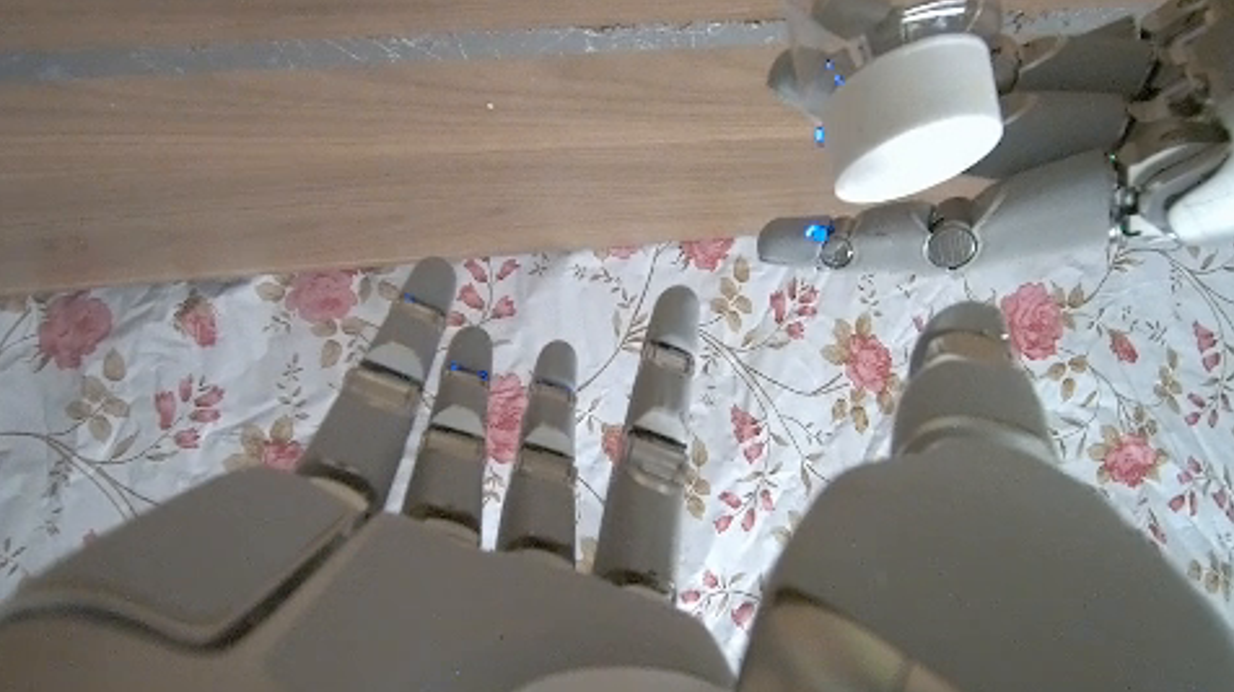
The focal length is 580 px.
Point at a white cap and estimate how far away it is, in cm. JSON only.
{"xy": [911, 117], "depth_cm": 12.9}
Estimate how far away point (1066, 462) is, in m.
0.63
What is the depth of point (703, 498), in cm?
56.8
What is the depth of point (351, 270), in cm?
53.0
